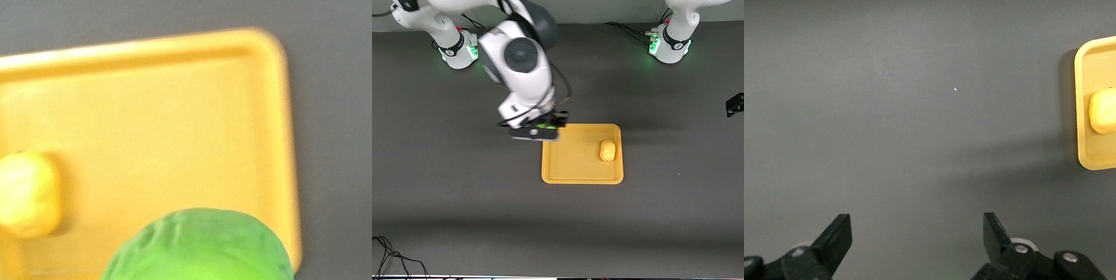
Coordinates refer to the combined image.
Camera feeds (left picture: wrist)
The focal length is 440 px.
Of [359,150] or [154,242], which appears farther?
[359,150]

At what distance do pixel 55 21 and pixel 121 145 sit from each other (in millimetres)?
143

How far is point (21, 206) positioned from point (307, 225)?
292 millimetres

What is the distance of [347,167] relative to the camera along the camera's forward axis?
446mm

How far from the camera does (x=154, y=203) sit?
1.558 feet

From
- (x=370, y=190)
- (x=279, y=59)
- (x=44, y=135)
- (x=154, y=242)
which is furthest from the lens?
(x=44, y=135)

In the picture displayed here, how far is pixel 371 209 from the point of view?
449mm

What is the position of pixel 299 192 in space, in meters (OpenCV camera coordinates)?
(0.121, 0.056, 0.455)

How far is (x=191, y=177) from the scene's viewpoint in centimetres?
46.6

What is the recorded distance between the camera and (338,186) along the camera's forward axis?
0.450 meters

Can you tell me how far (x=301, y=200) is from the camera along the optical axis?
0.456 m

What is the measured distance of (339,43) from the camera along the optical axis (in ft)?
1.417

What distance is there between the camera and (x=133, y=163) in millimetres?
472

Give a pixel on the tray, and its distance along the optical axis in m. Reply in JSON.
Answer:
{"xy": [159, 125], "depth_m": 0.463}

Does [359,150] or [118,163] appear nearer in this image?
[359,150]

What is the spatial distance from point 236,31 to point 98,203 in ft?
0.773

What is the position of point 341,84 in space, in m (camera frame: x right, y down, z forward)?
(0.159, -0.056, 0.437)

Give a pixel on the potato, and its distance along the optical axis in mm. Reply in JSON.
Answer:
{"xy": [27, 194], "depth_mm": 430}

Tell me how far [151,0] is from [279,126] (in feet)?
0.591
